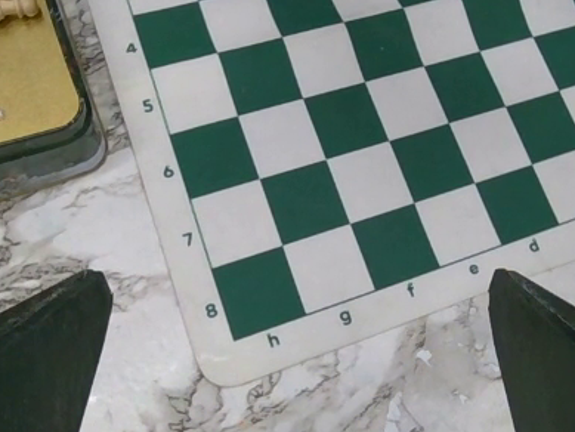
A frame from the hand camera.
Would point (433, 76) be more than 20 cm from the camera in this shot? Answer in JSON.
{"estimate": true}
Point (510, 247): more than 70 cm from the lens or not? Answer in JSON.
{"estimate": false}
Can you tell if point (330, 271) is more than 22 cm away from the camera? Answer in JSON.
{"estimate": true}
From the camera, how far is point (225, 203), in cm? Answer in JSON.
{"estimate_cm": 33.0}
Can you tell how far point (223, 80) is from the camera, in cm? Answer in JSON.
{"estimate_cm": 34.8}
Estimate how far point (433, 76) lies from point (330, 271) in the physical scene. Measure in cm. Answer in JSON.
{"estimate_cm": 13.0}
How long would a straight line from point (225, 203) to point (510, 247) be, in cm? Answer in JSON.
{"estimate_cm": 15.3}
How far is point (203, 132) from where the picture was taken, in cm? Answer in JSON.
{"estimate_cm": 33.9}
